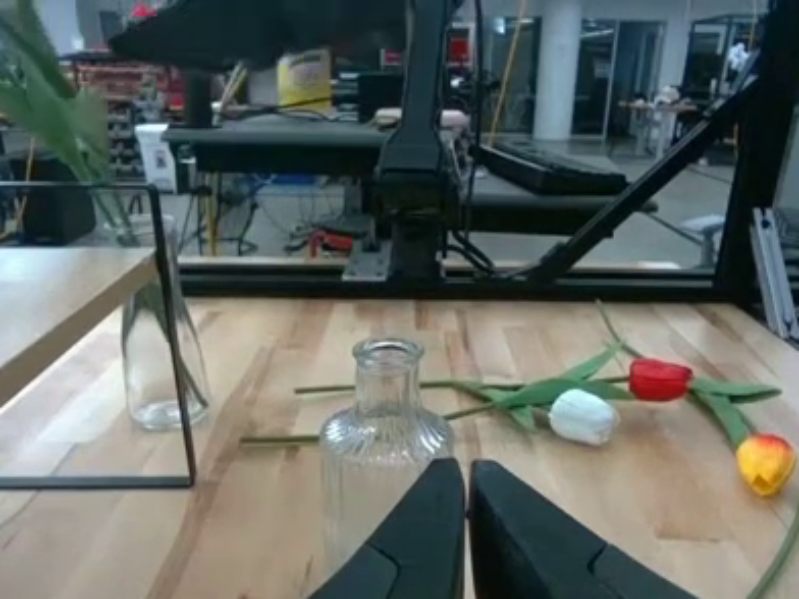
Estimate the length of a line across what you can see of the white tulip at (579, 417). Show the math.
Actual span ≈ 4.2 cm
Edges: (553, 404), (611, 433)
Apparent span = √((611 - 553)² + (433 - 404)²) = 65 px
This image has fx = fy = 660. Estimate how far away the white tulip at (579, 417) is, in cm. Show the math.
Distance from the camera = focal length × actual span / apparent span = 660 × 4.2 / 65 = 42.6 cm
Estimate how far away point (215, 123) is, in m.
1.026
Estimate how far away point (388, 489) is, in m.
0.264
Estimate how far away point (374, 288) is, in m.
0.686
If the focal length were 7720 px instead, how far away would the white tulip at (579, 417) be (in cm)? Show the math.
Distance from the camera = focal length × actual span / apparent span = 7720 × 4.2 / 65 = 498.8 cm
